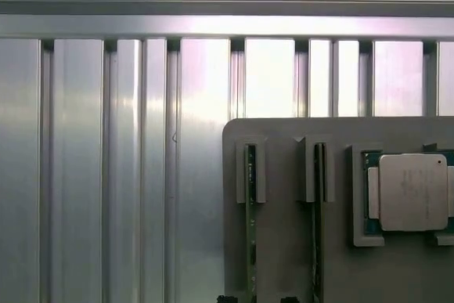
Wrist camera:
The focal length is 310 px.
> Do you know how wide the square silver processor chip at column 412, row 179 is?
Maybe 3.8 centimetres.
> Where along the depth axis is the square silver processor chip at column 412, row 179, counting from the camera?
Its depth is about 16.9 centimetres.
